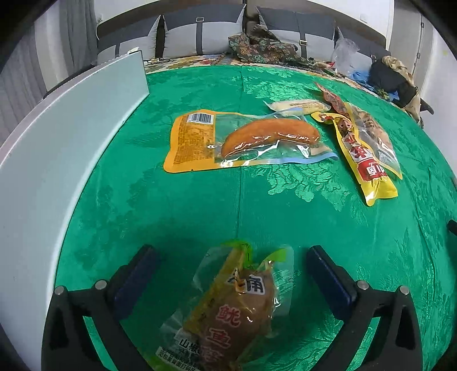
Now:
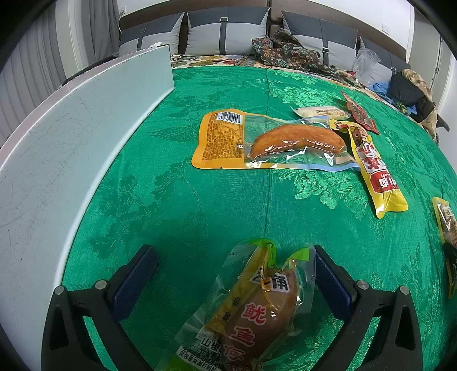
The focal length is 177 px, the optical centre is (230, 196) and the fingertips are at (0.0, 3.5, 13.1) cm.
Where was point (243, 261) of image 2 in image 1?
[219, 262]
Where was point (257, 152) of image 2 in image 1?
[227, 150]
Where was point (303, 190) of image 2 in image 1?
[277, 185]
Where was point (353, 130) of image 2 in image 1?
[338, 121]
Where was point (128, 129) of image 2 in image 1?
[104, 139]
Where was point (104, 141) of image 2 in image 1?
[81, 154]
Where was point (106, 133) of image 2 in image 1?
[82, 146]
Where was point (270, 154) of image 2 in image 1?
[241, 152]
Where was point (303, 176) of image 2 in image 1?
[277, 170]
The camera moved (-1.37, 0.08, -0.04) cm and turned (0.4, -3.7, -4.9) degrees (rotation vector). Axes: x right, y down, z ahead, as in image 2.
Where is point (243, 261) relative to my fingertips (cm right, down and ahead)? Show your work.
Same point in image 1: (219, 262)
Lens distortion: too large to triangulate
Depth ≈ 10.9 cm
Right of the camera ≈ 0.8 cm
Down from the camera ≈ 4.2 cm
Offset = (right, down, depth) - fingertips = (0.8, 4.2, 10.9) - (0.0, 3.5, 13.1) = (0.8, 0.7, -2.2) cm
Between the fingers? yes
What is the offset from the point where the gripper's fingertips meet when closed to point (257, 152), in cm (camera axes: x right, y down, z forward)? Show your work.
Same point in image 1: (227, 150)
Lens distortion: too large to triangulate
Depth ≈ 15.9 cm
Right of the camera ≈ 2.5 cm
Down from the camera ≈ -4.1 cm
Offset = (right, down, depth) - fingertips = (2.5, -4.1, 15.9) - (0.0, 3.5, 13.1) = (2.5, -7.6, 2.8) cm
Between the fingers? no
